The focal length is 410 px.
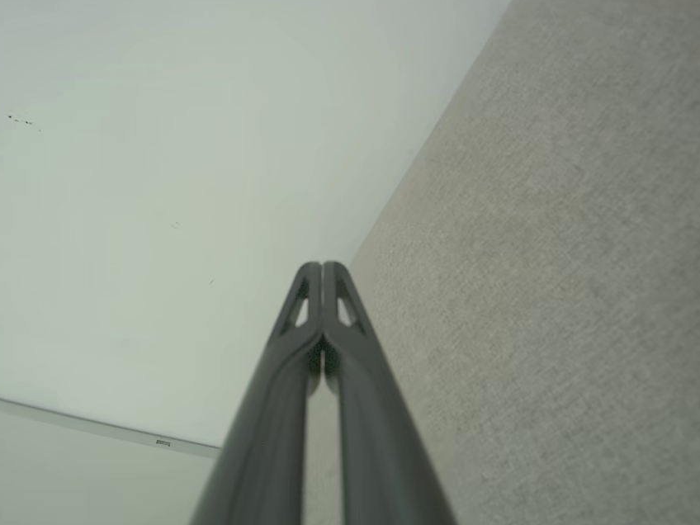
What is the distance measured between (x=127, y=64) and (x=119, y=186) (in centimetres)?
19.4

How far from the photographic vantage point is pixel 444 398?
0.24 m

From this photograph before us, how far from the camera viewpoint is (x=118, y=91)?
0.53 metres

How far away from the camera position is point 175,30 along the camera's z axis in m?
0.49

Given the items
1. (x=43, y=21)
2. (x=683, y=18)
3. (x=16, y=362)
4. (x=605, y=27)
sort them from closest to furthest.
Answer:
(x=683, y=18) → (x=605, y=27) → (x=43, y=21) → (x=16, y=362)

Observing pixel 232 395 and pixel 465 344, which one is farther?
pixel 232 395

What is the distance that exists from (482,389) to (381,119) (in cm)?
45.3

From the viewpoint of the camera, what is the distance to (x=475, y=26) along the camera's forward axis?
511 mm

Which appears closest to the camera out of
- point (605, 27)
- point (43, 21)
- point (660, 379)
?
point (660, 379)

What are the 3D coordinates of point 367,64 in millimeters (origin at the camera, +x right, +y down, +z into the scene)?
(23, -266, 532)

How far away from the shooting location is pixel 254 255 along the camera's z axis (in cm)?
71.3

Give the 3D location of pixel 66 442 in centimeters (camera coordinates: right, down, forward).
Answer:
(-72.0, 45.8, 96.8)

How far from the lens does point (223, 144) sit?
58.8 cm

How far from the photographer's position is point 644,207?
0.17 meters

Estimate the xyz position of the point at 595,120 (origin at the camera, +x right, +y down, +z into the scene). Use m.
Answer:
(0.120, -0.070, 0.201)

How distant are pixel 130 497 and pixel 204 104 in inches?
39.86

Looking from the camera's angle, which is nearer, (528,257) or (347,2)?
(528,257)

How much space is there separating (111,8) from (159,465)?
1073 millimetres

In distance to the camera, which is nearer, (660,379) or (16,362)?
(660,379)

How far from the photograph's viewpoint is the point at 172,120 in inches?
22.15

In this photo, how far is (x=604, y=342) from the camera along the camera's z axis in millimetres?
166

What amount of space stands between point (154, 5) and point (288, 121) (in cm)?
22.1

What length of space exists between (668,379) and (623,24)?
173mm
